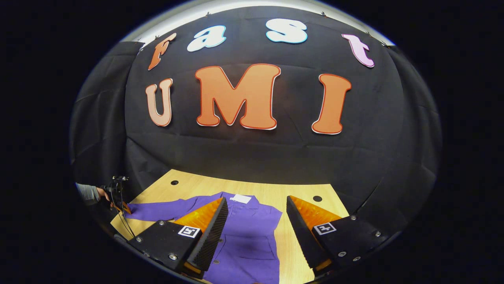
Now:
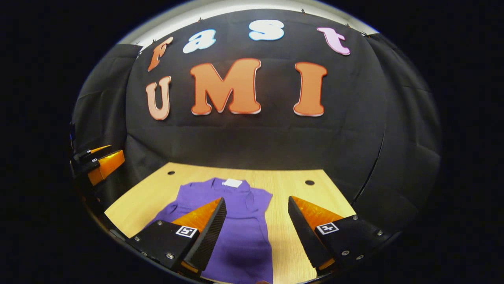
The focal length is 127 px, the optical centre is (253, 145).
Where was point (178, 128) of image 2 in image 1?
[182, 137]
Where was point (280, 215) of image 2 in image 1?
[288, 235]
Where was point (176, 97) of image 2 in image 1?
[179, 103]
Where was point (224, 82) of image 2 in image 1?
[235, 91]
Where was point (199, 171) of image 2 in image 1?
[204, 182]
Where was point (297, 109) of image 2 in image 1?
[315, 126]
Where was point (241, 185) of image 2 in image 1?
[250, 201]
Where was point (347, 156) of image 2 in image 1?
[356, 173]
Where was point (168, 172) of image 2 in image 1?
[172, 182]
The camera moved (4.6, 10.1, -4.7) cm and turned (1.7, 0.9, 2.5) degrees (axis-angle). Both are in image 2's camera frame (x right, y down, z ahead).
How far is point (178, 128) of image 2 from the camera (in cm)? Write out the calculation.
Same point in image 1: (182, 137)
Lens distortion: too large to triangulate
Depth by eye ≈ 65.5 cm
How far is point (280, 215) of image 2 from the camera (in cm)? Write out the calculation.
Same point in image 1: (288, 235)
Lens distortion: too large to triangulate
Depth by eye ≈ 38.7 cm
